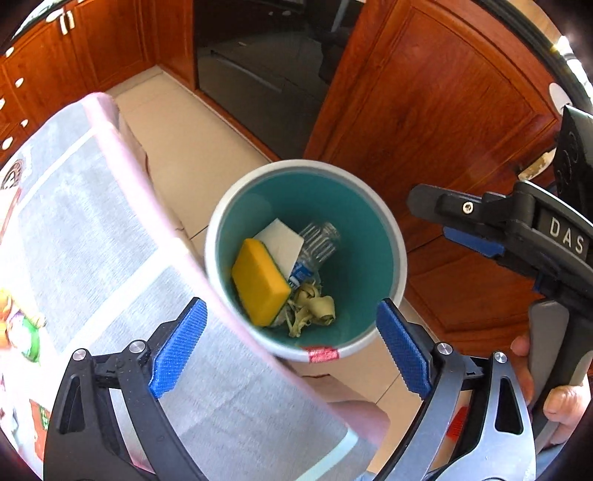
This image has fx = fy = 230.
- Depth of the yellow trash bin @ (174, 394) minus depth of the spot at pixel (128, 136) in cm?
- yellow trash bin not found
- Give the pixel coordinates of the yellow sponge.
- (259, 283)
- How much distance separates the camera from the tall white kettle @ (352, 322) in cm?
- not in frame
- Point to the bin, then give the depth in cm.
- (398, 237), 26.5 cm
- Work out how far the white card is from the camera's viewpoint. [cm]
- 31.9 cm
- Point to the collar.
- not in frame
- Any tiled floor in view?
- yes
